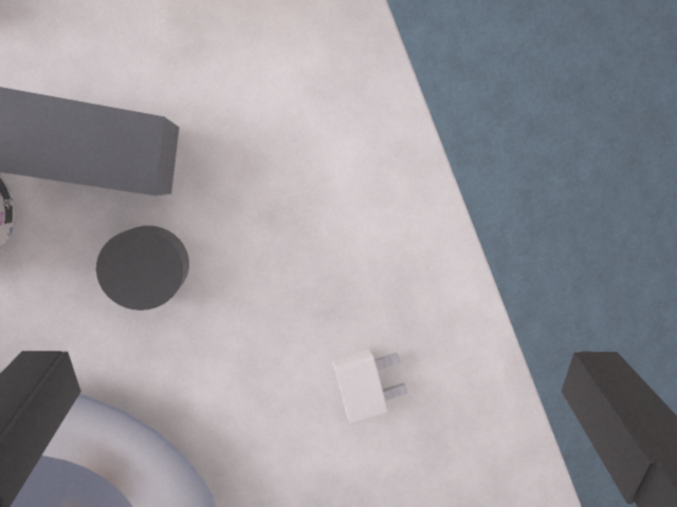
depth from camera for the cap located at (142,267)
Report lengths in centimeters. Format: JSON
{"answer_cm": 26}
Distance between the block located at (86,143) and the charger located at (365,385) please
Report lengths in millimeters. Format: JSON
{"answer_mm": 207}
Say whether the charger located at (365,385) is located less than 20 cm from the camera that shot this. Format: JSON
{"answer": false}
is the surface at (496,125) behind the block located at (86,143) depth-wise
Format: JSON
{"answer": true}
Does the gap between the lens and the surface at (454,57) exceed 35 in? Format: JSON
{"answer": true}
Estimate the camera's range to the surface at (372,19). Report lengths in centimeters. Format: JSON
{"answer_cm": 28}
